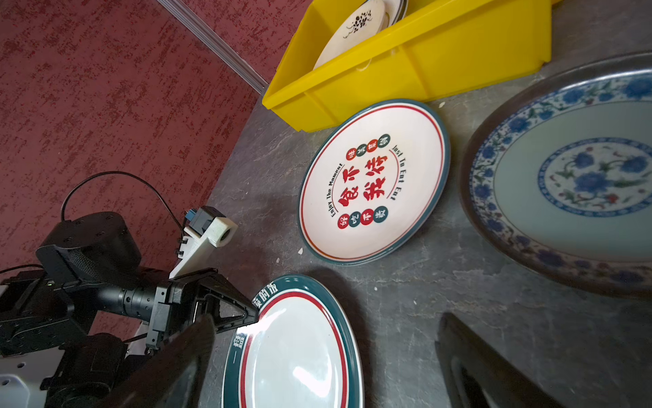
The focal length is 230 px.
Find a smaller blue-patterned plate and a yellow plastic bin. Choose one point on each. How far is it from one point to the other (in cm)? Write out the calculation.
Smaller blue-patterned plate: at (555, 187), depth ≈ 15.9 cm
Yellow plastic bin: at (460, 46), depth ≈ 20.1 cm
Difference across the image ≈ 12.6 cm
Depth difference = 20.1 - 15.9 = 4.2 cm
Straight-line distance = sqrt(difference across the image^2 + depth difference^2) = sqrt(12.6^2 + 4.2^2) = 13.3 cm
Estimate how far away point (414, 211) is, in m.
0.209
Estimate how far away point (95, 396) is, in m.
0.310
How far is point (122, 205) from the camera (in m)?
0.614
